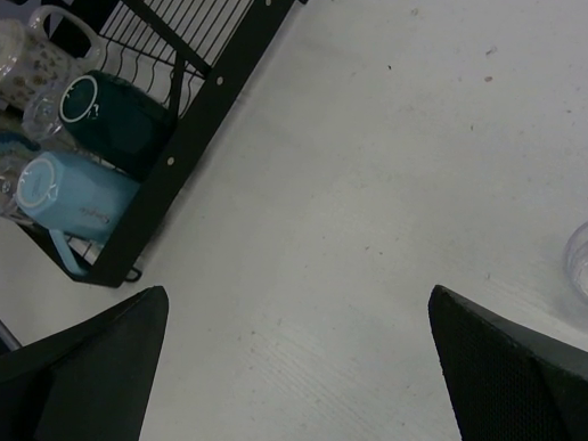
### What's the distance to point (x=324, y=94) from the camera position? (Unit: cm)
45.7 cm

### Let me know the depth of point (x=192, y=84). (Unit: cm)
52.8 cm

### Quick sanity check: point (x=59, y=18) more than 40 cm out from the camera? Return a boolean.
true

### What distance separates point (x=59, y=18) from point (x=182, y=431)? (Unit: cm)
50.4 cm

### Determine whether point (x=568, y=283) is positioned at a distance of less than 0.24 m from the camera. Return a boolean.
false

